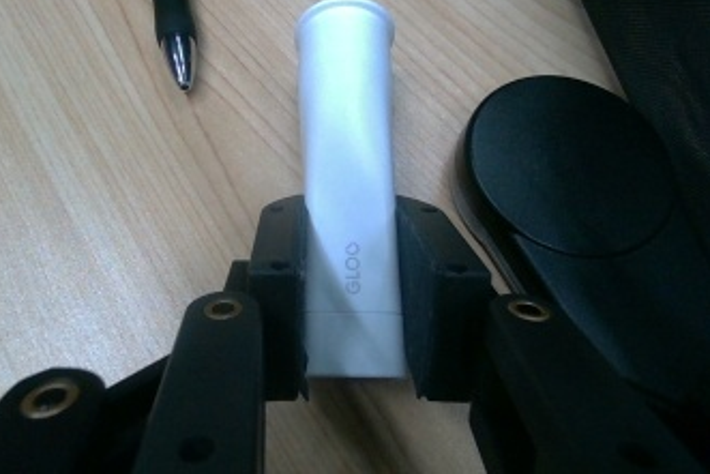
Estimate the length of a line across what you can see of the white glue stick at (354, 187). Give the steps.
Physical size ≈ 1.8 cm
Edges: (304, 190), (392, 185)
Apparent size = sqrt((392 - 304)^2 + (190 - 185)^2) = 88 px
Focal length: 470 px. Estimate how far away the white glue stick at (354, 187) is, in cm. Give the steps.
Distance = focal length * physical size / apparent size = 470 * 1.8 / 88 = 9.6 cm
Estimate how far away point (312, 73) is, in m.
0.099
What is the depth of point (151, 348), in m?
0.106
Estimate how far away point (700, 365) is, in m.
0.092
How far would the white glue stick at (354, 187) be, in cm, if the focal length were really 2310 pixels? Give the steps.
Distance = focal length * physical size / apparent size = 2310 * 1.8 / 88 = 47.2 cm
